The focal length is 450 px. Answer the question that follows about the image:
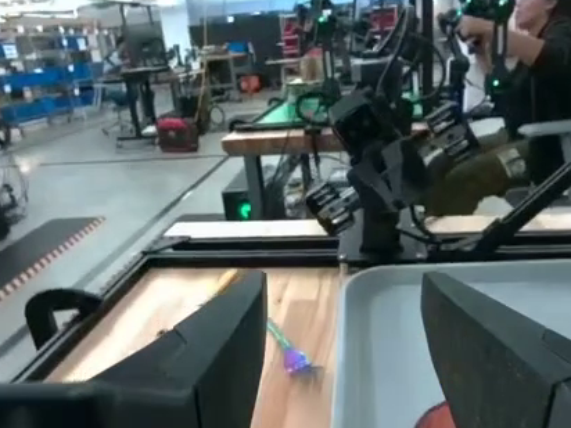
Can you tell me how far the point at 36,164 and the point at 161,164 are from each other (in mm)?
1572

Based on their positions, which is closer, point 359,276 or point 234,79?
point 359,276

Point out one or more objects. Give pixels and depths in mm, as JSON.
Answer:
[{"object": "tray", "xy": [383, 358], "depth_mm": 467}, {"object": "person", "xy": [550, 46], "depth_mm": 1678}]

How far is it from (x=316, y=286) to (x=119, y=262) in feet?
7.81

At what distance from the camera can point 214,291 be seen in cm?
64.0

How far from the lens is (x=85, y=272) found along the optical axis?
8.808 ft

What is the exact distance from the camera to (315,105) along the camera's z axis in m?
2.03

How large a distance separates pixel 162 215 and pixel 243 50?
9.009ft

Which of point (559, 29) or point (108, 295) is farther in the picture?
point (559, 29)

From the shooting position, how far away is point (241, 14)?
5.20m

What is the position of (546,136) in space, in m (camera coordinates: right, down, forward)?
(1.109, -0.330, 1.838)

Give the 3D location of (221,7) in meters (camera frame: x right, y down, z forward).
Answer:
(-0.736, -2.378, 5.201)

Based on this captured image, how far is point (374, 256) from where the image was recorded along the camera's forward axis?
24.95 inches

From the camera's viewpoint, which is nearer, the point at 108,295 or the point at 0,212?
the point at 108,295

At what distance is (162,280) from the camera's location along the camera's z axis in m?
0.69

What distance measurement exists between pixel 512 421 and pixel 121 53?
5854 mm

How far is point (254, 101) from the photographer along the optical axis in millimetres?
5508

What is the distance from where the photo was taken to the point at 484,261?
61.9cm
